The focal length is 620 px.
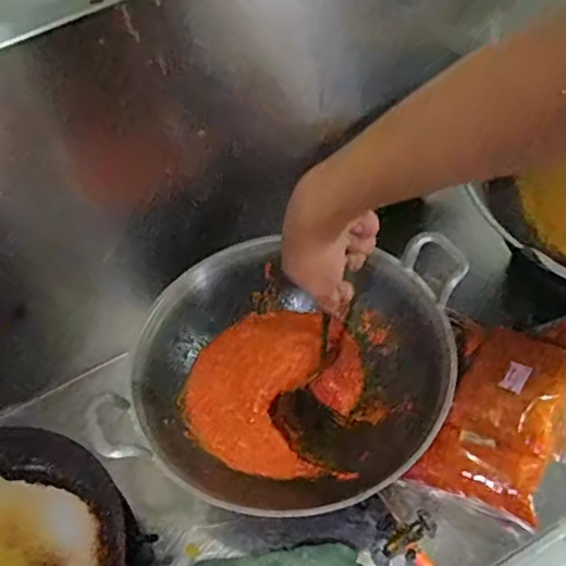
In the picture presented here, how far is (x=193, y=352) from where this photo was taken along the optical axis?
0.797m

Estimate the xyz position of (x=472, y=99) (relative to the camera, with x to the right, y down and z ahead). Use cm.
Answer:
(13.0, -12.3, 43.7)

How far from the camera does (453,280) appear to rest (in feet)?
2.331

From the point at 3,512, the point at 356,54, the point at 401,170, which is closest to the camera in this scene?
the point at 401,170

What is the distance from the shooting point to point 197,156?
1.006m

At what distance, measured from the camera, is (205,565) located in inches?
29.67

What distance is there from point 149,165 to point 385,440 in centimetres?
57.7

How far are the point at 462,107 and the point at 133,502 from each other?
62.5 centimetres

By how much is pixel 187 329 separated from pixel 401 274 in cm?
28.0

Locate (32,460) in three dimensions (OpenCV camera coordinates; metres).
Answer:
(-0.295, 0.210, 0.708)

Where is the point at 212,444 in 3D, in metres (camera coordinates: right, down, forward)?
(-0.084, 0.195, 0.722)

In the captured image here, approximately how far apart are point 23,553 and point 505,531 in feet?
1.933

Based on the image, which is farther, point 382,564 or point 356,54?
point 356,54

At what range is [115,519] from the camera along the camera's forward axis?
0.674 m

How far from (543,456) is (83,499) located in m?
0.563

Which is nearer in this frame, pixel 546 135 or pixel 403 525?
pixel 546 135

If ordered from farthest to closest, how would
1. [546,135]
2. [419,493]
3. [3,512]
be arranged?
[419,493] → [3,512] → [546,135]

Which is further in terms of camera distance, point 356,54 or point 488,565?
point 356,54

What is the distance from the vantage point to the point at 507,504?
29.87 inches

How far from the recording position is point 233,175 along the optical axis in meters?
1.026

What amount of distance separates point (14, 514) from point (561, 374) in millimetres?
683

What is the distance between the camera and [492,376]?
78.2 centimetres

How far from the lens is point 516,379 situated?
30.55 inches
